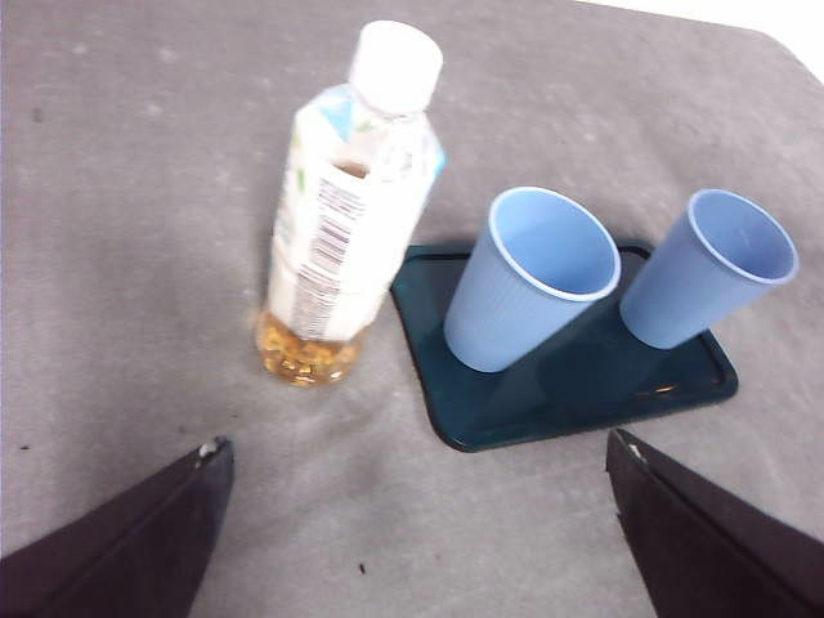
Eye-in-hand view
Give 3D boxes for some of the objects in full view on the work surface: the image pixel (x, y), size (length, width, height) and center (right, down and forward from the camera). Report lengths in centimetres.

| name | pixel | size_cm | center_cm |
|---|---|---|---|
| plastic tea bottle | [365, 160] | [5.9, 4.4, 20.8] | [-3.8, -2.7, 28.3] |

